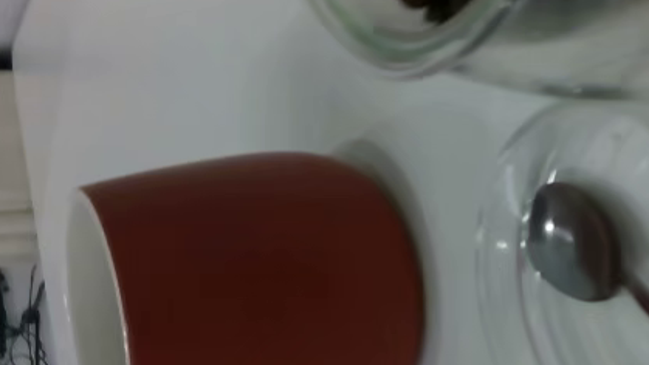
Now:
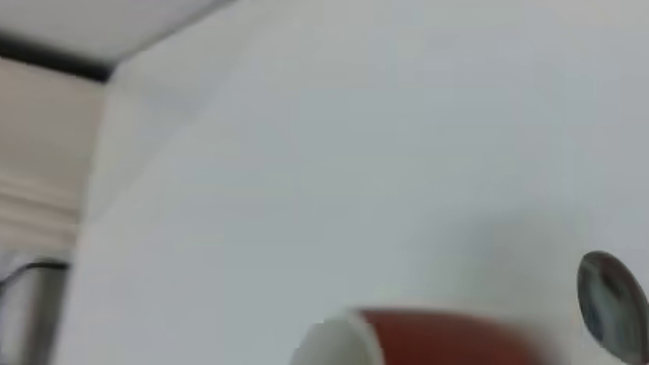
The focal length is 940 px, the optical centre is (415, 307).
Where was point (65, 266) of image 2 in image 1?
hidden
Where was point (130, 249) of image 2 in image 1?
hidden
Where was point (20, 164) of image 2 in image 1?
out of view
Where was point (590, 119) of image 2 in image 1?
out of view
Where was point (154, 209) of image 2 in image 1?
[72, 176]
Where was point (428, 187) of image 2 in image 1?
[242, 27]
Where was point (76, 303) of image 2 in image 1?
[55, 301]
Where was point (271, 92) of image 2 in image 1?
out of view
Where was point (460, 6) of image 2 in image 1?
out of view
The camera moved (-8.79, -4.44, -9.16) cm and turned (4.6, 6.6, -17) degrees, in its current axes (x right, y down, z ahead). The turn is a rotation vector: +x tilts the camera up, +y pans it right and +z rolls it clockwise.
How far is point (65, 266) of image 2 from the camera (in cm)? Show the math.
In image 1: hidden, so can't triangulate
Estimated depth ≈ 131.5 cm
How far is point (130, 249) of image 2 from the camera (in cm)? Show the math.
In image 1: hidden, so can't triangulate
Estimated depth ≈ 79.7 cm
